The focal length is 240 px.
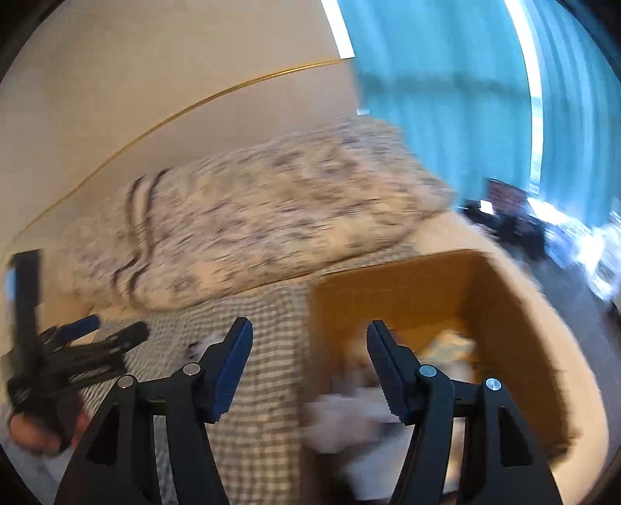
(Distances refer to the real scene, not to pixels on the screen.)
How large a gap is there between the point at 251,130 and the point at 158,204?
0.604 m

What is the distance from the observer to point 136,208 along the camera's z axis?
2.492 feet

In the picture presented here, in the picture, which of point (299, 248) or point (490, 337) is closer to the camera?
point (490, 337)

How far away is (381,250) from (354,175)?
0.649ft

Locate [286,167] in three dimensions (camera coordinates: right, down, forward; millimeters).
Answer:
(-72, -279, 681)

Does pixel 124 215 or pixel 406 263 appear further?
pixel 124 215

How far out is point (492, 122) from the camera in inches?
42.04

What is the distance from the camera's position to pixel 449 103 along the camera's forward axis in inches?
40.38

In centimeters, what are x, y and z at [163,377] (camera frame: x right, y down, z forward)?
(-32.2, 25.6, 40.9)

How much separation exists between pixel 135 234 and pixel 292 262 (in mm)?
708

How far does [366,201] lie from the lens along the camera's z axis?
518 mm

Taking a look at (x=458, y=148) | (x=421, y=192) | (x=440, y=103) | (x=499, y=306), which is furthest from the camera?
(x=458, y=148)

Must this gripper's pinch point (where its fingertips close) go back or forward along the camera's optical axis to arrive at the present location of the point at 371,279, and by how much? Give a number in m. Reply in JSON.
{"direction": "forward", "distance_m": 0.160}

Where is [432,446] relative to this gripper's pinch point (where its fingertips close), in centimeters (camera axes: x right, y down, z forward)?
(3.2, 1.5, -8.5)

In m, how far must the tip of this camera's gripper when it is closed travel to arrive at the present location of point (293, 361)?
0.281

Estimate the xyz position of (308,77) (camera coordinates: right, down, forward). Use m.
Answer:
(-0.011, -0.904, 0.929)

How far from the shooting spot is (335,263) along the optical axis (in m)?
0.533

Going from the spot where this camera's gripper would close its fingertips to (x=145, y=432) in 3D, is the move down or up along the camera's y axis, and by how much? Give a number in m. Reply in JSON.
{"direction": "down", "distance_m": 0.025}

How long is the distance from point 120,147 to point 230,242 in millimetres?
1266

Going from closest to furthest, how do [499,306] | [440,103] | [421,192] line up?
[499,306] < [421,192] < [440,103]

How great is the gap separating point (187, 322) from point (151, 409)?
0.546m

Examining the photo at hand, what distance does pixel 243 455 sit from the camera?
0.838 feet

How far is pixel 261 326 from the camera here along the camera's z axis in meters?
0.462

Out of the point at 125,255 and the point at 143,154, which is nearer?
the point at 125,255

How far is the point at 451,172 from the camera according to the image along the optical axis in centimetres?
131.5

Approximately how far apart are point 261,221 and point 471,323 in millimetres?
538

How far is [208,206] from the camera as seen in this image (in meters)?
0.759
